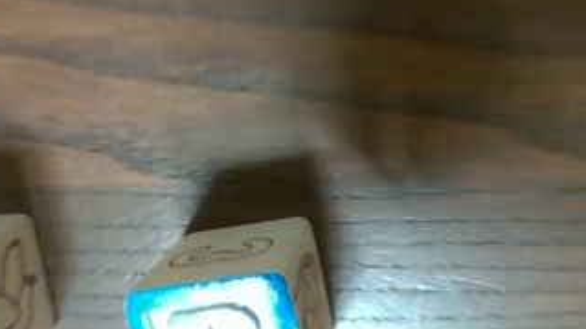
Can you tell how far pixel (160,10) is from the camera, in mm? A rough figure will do. Reply in plain English. The camera is separated from pixel (160,10) by 128 mm.
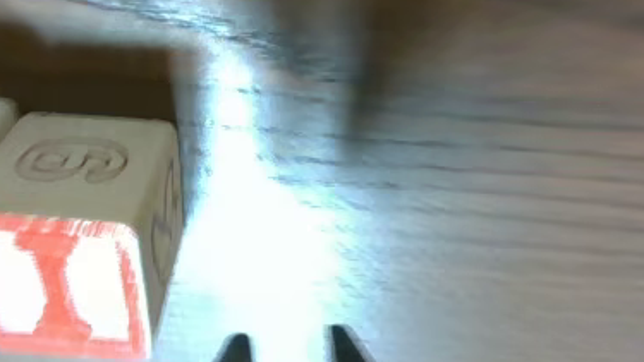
Can you tell how far pixel (447,165) is from the camera, in mm? A rough figure will do. Reply in plain English. The camera is separated from pixel (447,165) by 107 mm.
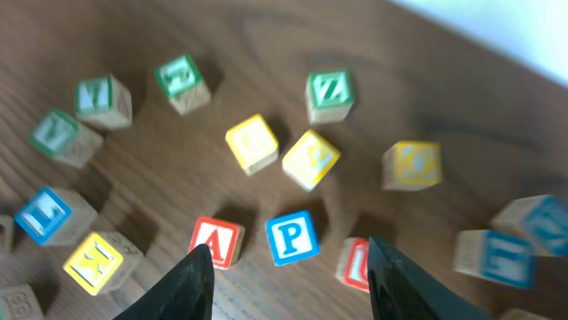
Can you tell how far pixel (111,238) is from the camera, in mm? A rough figure will do. Reply in plain English. The camera is separated from pixel (111,238) by 211 mm.
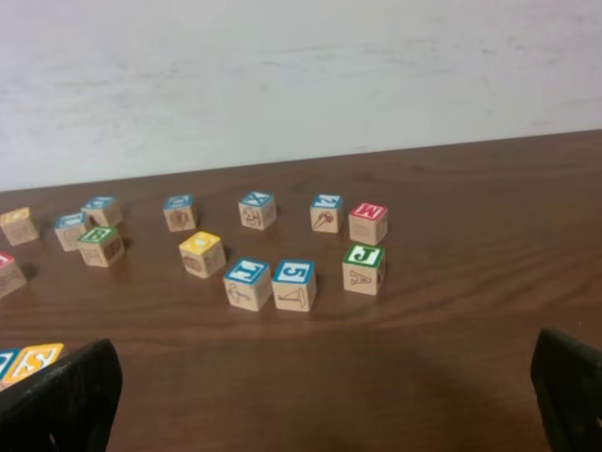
Can you tell how far pixel (508,108) is from the camera, in mm? A rough figure will do. Reply in plain English. The camera is separated from pixel (508,108) by 599 mm.
